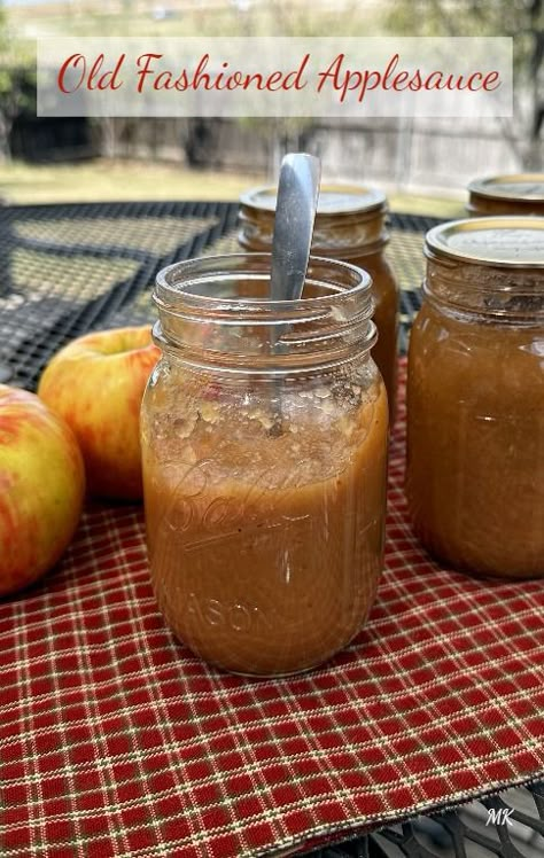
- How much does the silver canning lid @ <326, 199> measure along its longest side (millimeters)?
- approximately 65 mm
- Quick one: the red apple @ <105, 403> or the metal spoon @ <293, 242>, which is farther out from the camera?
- the red apple
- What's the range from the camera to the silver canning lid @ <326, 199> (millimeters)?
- approximately 563 mm
